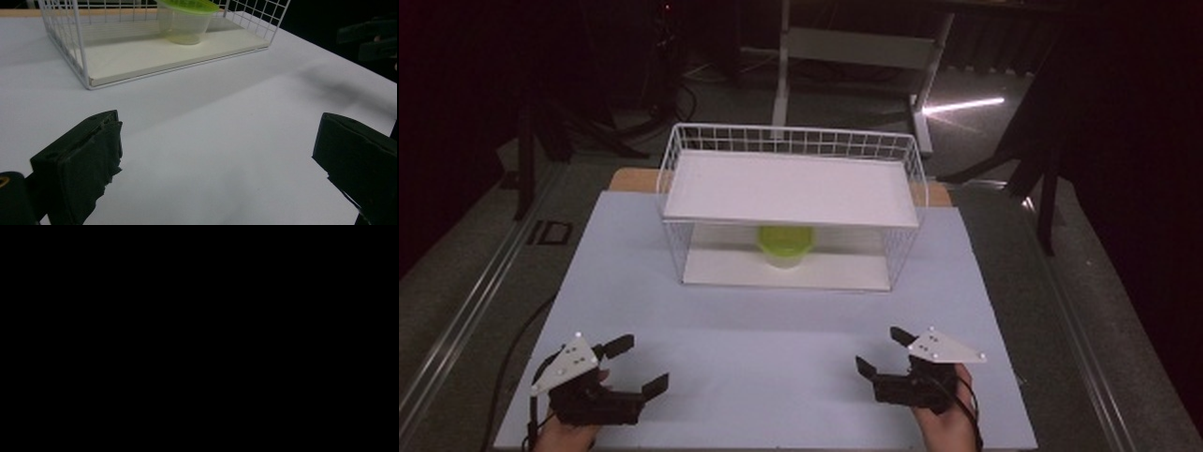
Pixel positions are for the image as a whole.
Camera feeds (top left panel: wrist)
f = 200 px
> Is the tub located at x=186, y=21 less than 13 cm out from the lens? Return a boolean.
False
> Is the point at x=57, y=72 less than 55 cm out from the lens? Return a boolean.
True
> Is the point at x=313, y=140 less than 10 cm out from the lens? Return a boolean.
False
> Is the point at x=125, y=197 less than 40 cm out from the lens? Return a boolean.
True
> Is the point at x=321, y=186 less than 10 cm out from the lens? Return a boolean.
False
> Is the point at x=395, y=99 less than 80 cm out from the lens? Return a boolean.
True
